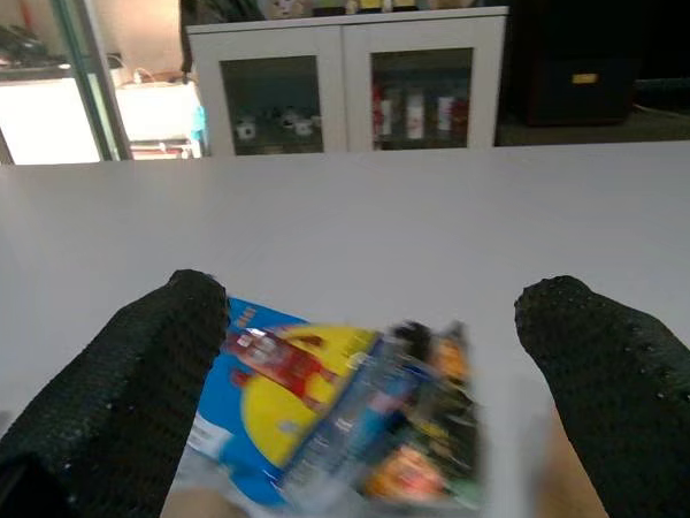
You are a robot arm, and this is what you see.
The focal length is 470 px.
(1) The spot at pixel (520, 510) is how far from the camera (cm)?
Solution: 17.9 cm
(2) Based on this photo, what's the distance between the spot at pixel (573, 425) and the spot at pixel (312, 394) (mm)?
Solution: 147 mm
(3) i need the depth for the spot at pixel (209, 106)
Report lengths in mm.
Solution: 1054 mm
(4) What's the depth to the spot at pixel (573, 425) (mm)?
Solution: 86 mm
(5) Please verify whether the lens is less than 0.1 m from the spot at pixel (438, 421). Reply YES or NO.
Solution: NO
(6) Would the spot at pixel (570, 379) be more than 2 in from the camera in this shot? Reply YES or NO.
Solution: YES
